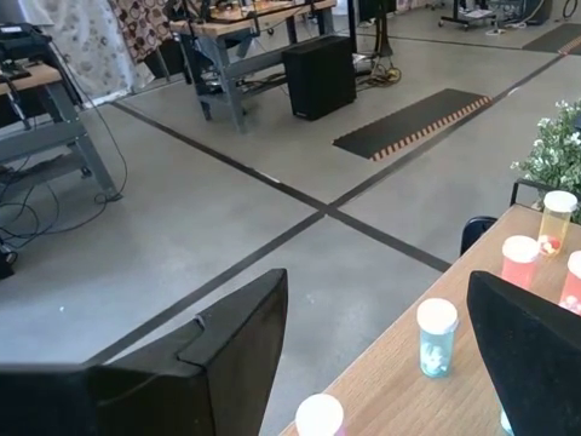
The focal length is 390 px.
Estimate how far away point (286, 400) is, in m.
1.332
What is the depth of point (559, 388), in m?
0.069
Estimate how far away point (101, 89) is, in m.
4.051
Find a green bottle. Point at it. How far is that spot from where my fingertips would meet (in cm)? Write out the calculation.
Where the fingertips would meet: pixel (386, 290), depth ≈ 11.0 cm
Green bottle: pixel (436, 337), depth ≈ 27.0 cm
Ahead = object depth - fingertip depth = 27.0 - 11.0 = 16.0 cm
Right of the fingertips ≈ 5.0 cm
Down from the fingertips ≈ 6.1 cm
Straight-line distance = √(ahead² + right² + down²) = √(16.0² + 5.0² + 6.1²) = 17.8 cm
